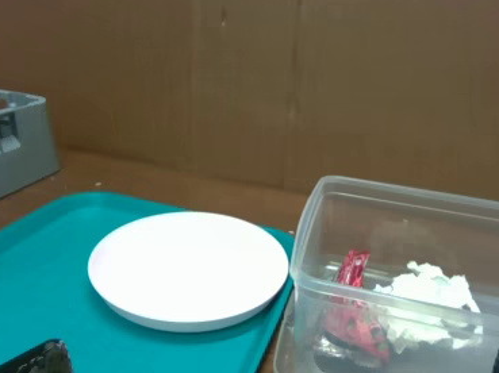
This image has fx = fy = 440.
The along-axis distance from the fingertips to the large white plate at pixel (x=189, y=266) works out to 30 cm.
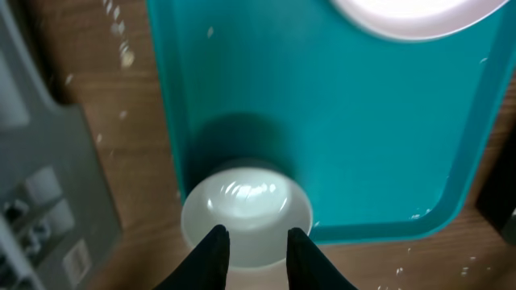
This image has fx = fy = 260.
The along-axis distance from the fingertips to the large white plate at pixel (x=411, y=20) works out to 16 cm.
